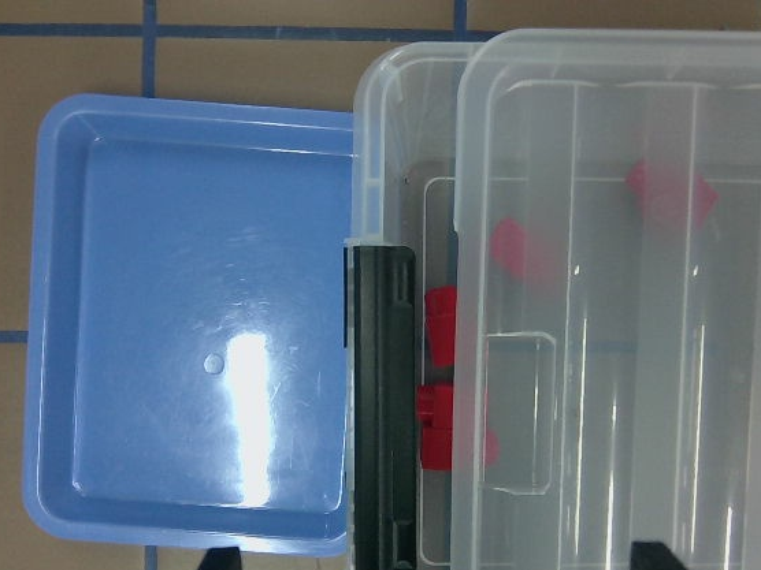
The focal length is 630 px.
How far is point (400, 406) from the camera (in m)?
0.33
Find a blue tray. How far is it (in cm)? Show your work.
Position in the image: (185, 362)
Endpoints: (182, 546), (200, 102)
Size in the image = √((200 − 182)² + (546 − 102)²) = 444 px
Physical size ≈ 33.2 cm
Distance from the camera = focal length × physical size ÷ size in the image = 630 × 33.2 ÷ 444 = 47.1 cm
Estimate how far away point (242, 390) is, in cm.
50.1
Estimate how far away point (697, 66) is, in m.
0.32
